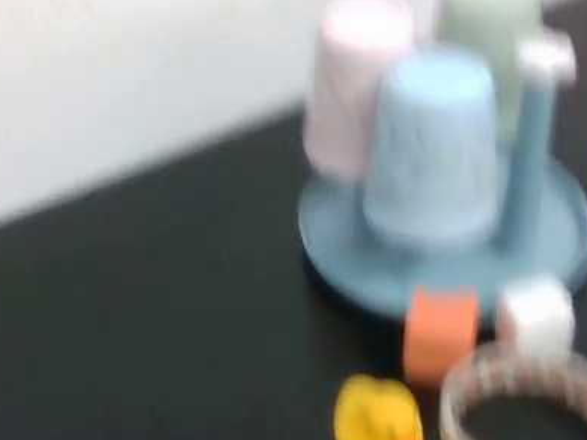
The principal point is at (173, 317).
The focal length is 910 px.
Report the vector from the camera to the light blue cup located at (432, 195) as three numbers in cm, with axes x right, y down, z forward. (14.6, -7.0, 52.1)
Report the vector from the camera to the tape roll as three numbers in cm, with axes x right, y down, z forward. (18.6, 3.0, 53.4)
